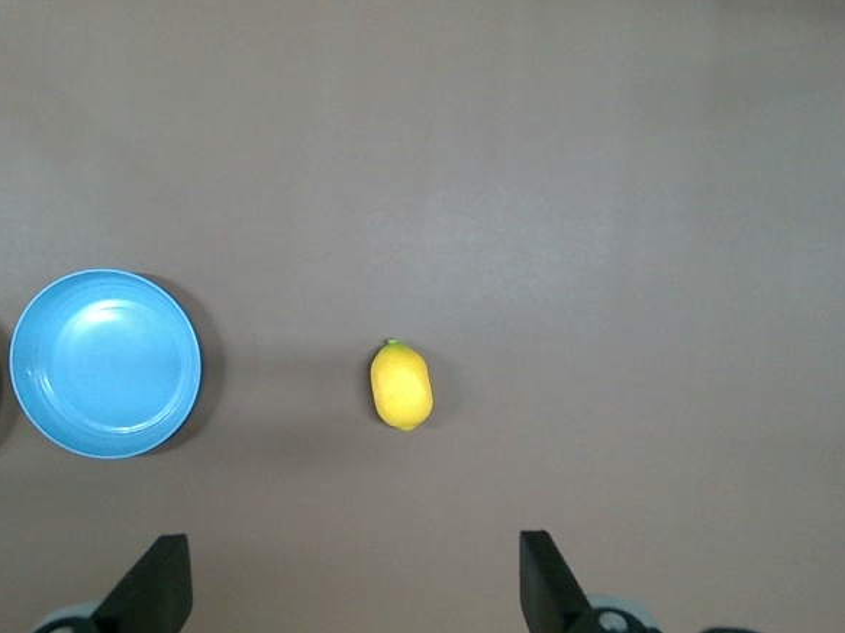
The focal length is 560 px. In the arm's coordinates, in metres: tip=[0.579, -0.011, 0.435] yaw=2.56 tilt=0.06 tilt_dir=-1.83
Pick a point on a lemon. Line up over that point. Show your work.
Lemon: at (400, 384)
Spot straight below the gripper: (386, 374)
Gap right in the picture ≈ 0.013 m
Gap up in the picture ≈ -0.009 m
Picture right, in the arm's axes = (cos(yaw), sin(yaw)) = (cos(2.56), sin(2.56)) = (-0.836, 0.549)
Picture up, in the arm's axes = (-sin(yaw), cos(yaw)) = (-0.549, -0.836)
Move = gap right × picture right + gap up × picture up = 0.013 × (-0.836, 0.549) + (-0.009) × (-0.549, -0.836) = (-0.006, 0.015) m
New position = tip + move = (0.579, -0.011) + (-0.006, 0.015) = (0.573, 0.004) m
Distance to move = √((-0.006)² + 0.015²) = 0.016 m
Lined up to begin with (within 0.02 m)? 0.016 < 0.02, so yes
